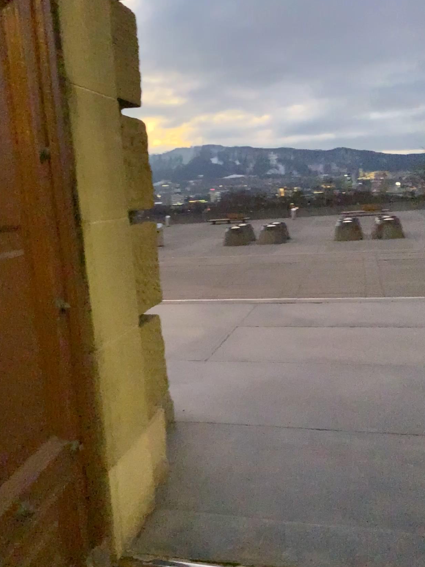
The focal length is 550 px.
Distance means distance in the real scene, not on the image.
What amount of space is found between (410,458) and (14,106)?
2.69 meters

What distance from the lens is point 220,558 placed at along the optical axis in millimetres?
2288

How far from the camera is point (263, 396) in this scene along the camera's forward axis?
412cm

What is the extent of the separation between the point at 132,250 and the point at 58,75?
34.7 inches

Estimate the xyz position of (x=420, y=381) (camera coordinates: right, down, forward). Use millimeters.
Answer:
(1614, 760, 4254)

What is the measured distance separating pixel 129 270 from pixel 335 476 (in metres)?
1.56

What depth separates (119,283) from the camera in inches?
94.9

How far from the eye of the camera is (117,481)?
2.31m

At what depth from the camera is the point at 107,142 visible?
227 cm

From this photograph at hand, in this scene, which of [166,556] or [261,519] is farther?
[261,519]

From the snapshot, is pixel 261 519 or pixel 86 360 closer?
pixel 86 360

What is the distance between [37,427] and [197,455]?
1.73 m

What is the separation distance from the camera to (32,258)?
1.72 m

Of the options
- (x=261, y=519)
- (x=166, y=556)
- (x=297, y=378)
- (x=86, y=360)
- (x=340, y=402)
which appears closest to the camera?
(x=86, y=360)

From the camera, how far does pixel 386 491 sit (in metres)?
2.74

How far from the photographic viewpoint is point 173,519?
103 inches

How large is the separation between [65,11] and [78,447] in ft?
5.22

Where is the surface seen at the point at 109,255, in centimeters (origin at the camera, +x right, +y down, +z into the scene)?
(-44, -12, 231)

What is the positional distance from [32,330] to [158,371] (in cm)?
131

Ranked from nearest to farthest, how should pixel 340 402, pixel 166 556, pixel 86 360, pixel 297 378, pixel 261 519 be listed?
pixel 86 360 < pixel 166 556 < pixel 261 519 < pixel 340 402 < pixel 297 378

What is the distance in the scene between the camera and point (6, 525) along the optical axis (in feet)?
4.86

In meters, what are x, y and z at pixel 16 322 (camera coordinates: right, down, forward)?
(-0.58, 0.12, 1.62)
